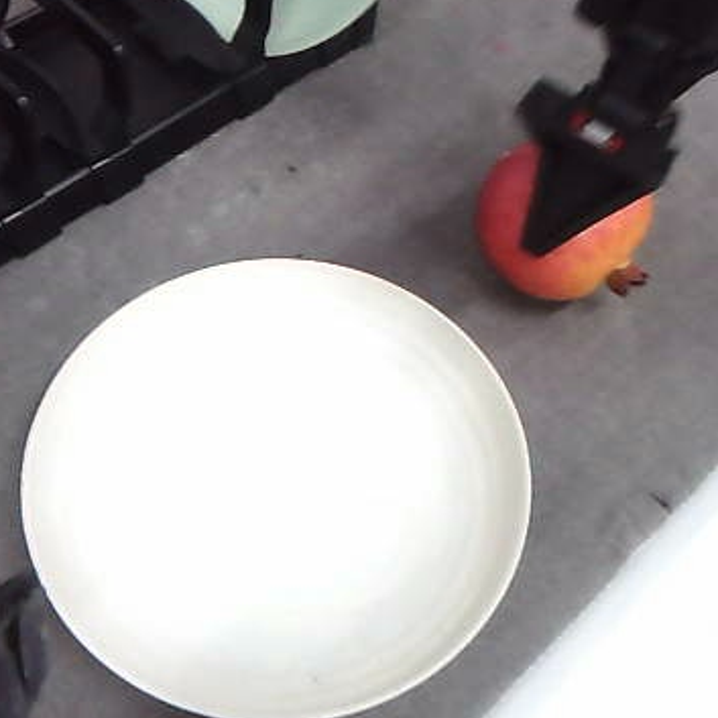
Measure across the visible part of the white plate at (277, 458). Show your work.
Physical size ≈ 20.2 cm
Opposite edges: (23, 492), (529, 492)
Apparent size = 529 - 23 = 506 px
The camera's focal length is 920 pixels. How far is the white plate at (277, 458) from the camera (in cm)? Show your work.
Depth = focal length * physical size / apparent size = 920 * 20.2 / 506 = 36.7 cm
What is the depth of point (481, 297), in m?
0.460
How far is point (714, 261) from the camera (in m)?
0.491
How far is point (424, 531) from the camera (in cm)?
39.0
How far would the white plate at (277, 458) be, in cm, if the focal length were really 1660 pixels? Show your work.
Depth = focal length * physical size / apparent size = 1660 * 20.2 / 506 = 66.3 cm
